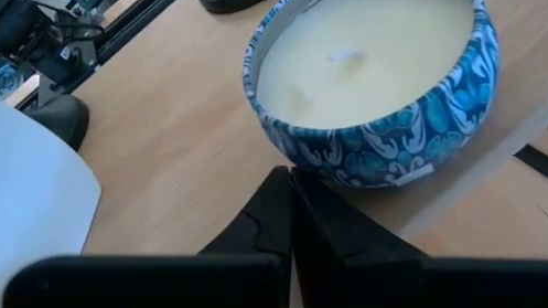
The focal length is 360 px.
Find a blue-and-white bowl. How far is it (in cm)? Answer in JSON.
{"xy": [378, 152], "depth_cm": 7.6}
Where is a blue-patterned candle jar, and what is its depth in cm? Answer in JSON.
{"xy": [372, 75], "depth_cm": 9.1}
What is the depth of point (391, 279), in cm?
4.3
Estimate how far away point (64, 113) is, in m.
0.201
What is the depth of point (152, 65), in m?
0.199
